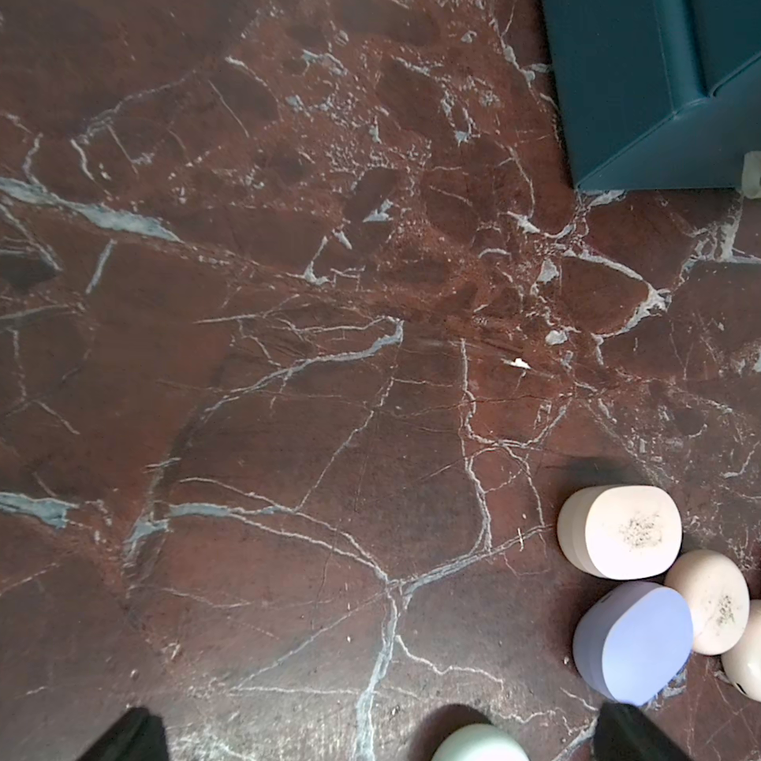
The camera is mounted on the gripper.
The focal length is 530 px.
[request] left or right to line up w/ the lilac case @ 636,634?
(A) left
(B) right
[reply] B
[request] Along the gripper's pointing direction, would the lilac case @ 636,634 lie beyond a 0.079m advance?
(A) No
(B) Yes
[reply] B
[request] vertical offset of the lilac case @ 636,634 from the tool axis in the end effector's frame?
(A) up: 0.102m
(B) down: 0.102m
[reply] B
